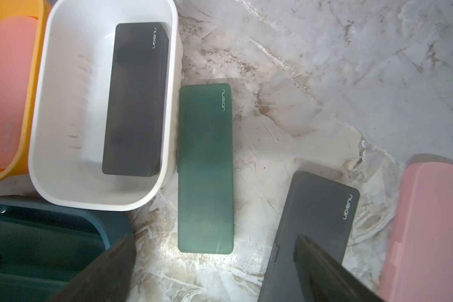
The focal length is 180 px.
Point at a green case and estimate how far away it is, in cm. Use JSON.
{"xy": [206, 225], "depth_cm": 21.3}
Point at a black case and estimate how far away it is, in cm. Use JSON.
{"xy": [134, 121], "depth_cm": 23.0}
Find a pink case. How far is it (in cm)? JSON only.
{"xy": [415, 249], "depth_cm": 19.6}
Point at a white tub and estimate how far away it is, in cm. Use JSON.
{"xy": [66, 144], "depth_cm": 23.5}
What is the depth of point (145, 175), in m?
0.22
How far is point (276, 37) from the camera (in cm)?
25.2
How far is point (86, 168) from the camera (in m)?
0.25
